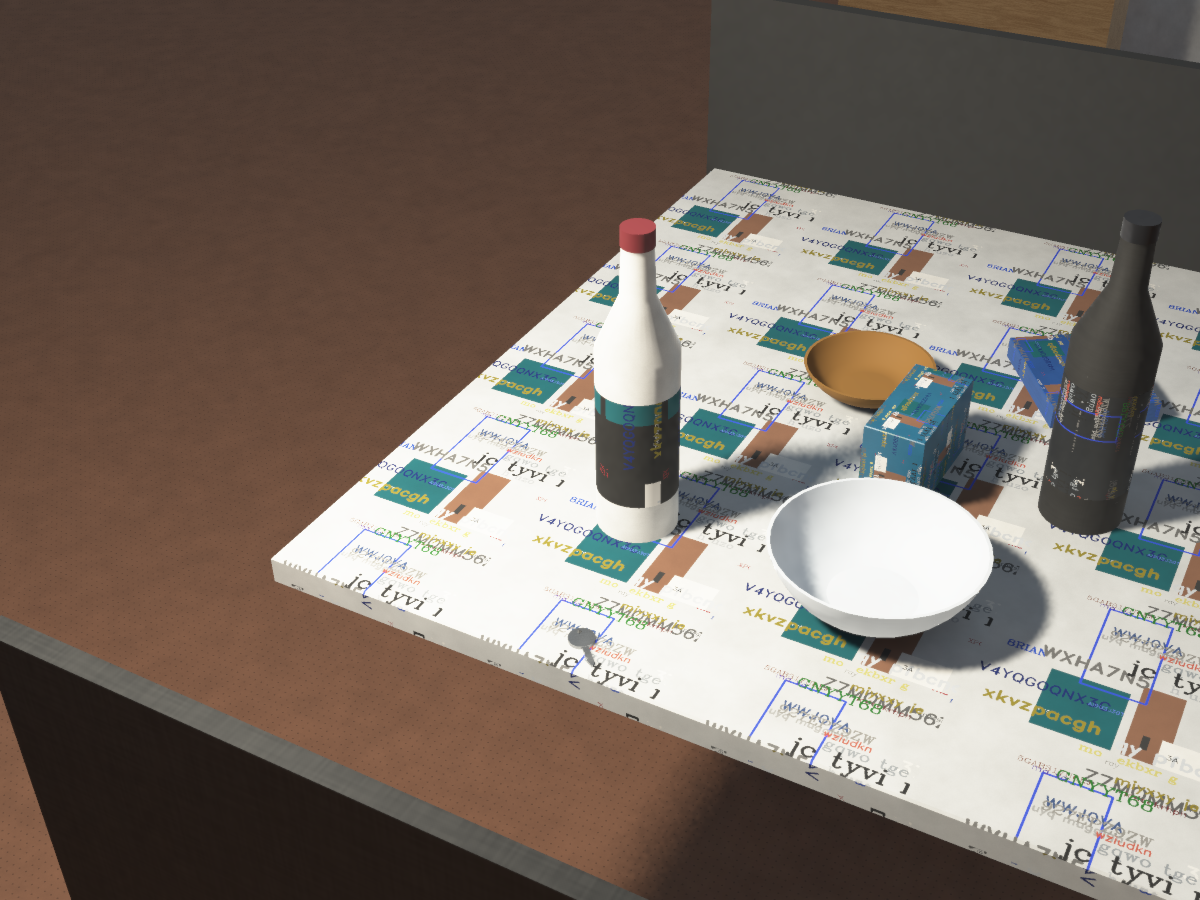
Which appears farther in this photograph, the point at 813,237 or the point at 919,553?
the point at 813,237

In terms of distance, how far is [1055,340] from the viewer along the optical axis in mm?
1596

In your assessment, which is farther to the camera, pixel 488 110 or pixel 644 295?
pixel 488 110

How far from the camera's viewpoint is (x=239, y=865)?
3.507ft

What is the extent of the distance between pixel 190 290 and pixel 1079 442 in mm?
2714

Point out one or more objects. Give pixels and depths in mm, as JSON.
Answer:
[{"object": "bowl", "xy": [878, 555], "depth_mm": 1334}, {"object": "bottle", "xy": [637, 400], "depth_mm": 1274}]

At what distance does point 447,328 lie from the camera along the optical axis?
344.2 centimetres

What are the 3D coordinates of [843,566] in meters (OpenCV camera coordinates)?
(0.216, 0.103, 1.326)

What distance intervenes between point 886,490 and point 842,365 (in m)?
0.29

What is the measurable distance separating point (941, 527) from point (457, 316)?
2293mm

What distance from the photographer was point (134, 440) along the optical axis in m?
3.09

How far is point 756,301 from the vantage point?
1.72 m

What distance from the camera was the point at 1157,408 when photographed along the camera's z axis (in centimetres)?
150.2

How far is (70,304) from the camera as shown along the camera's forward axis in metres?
3.56

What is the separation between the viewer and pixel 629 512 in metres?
1.34

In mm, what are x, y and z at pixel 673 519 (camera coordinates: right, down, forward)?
(67, 64, 1372)

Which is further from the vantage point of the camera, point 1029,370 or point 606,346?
point 1029,370

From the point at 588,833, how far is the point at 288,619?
71.9 centimetres
